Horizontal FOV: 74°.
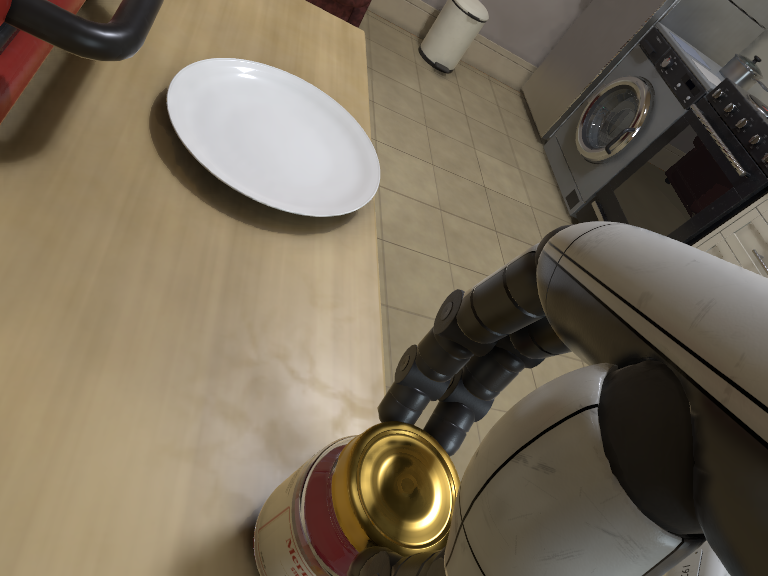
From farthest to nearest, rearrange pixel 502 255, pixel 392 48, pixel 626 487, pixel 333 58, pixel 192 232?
pixel 392 48 > pixel 502 255 > pixel 333 58 > pixel 192 232 > pixel 626 487

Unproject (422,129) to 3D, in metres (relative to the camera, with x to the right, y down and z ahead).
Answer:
(0.189, -0.778, 2.523)

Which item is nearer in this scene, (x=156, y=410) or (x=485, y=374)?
(x=485, y=374)

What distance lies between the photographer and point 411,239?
77.75 inches

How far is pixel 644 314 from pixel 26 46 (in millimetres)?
412

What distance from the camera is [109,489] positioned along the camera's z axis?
261 millimetres

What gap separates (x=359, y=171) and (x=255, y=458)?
29.7cm

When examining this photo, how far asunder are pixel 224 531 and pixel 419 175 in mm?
2102

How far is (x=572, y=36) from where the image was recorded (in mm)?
3095

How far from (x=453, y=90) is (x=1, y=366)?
9.899 ft

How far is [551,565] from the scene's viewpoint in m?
0.099

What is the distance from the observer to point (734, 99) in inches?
81.68

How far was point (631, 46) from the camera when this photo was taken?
268.6 centimetres

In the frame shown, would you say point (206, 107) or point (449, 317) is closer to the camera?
point (449, 317)

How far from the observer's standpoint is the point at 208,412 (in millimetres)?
308

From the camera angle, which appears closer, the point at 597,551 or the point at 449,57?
the point at 597,551

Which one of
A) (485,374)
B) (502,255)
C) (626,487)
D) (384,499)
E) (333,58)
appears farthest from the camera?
(502,255)

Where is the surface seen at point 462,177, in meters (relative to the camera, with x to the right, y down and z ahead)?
(0.374, -0.526, 2.446)

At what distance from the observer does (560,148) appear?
297.0 centimetres

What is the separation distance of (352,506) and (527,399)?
0.121 metres

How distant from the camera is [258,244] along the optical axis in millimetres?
403

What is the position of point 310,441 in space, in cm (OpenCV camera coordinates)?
(-4.7, 9.8, 33.0)

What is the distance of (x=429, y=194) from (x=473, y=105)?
3.509ft
